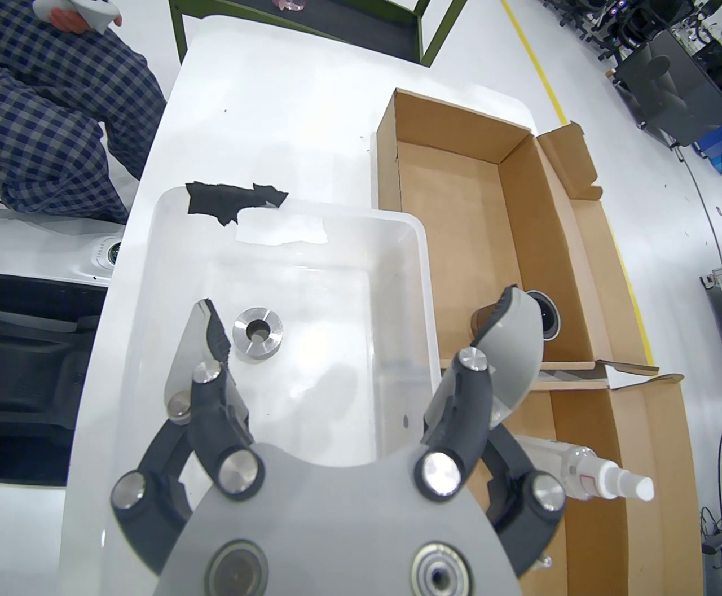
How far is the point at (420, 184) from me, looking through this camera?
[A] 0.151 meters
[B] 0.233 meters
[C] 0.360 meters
[C]

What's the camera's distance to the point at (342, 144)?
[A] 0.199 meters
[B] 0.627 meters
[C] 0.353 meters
[C]

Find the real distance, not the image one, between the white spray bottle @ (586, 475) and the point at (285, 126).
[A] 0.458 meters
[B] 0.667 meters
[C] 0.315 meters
[A]

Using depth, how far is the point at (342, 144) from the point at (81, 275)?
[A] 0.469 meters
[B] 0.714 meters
[A]

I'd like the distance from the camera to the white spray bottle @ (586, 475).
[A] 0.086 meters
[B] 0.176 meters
[B]

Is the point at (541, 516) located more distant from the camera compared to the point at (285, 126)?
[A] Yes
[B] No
[B]

